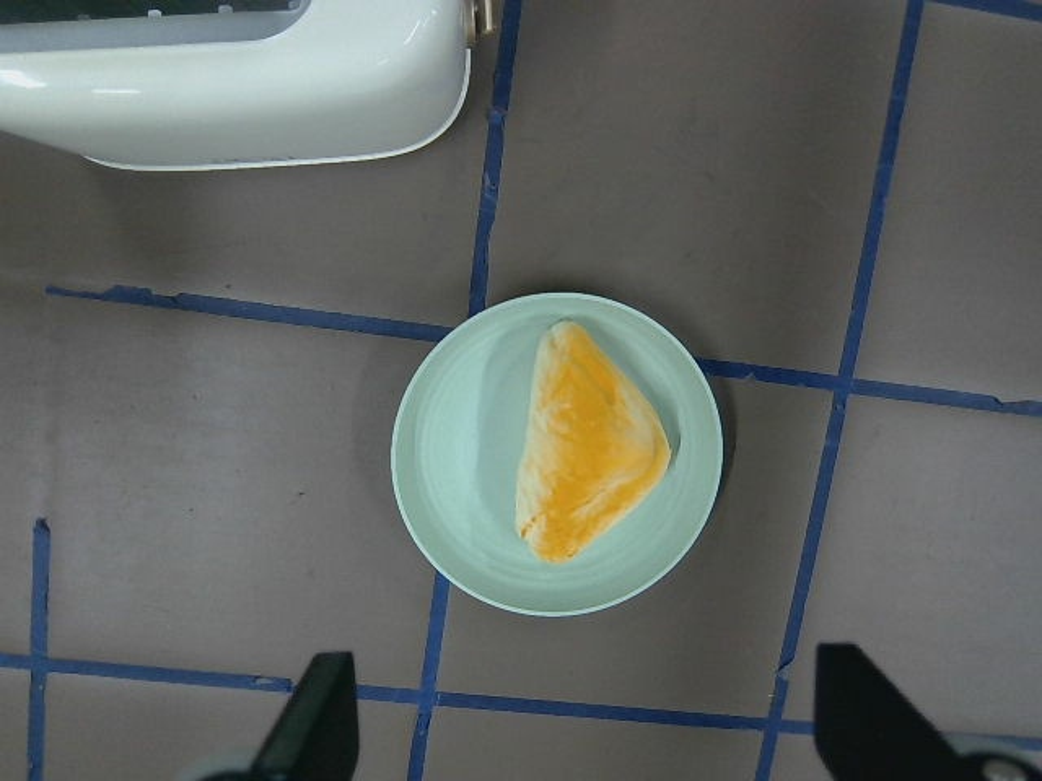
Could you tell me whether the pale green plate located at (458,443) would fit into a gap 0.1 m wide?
no

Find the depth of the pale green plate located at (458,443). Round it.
0.46 m

